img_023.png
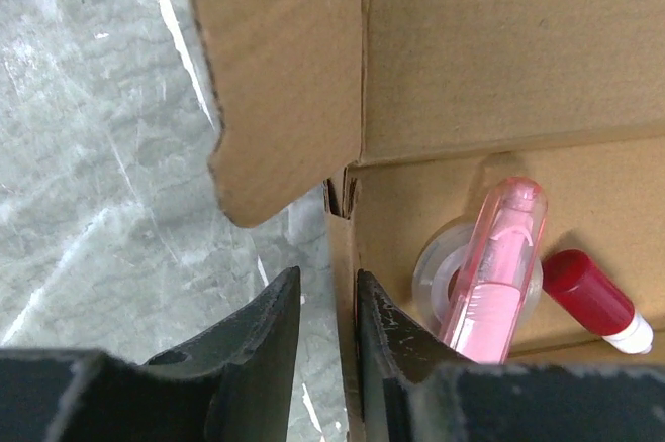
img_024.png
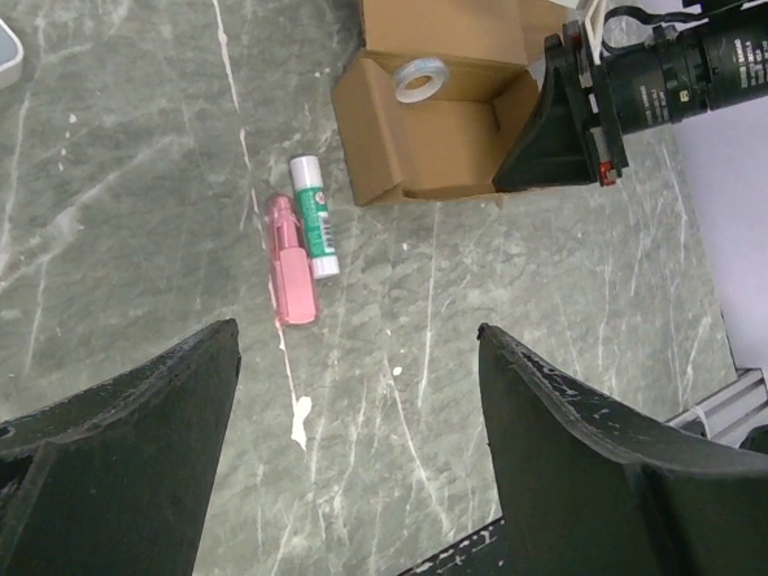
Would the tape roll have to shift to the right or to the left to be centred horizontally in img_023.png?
left

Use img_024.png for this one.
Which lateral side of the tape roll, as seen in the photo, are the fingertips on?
left

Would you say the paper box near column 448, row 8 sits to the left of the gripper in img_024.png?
nope

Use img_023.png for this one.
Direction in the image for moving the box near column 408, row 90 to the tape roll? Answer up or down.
down

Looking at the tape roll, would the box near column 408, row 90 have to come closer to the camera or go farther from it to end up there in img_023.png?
farther

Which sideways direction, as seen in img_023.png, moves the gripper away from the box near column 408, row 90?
left

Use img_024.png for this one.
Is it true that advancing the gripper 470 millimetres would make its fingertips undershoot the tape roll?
nope

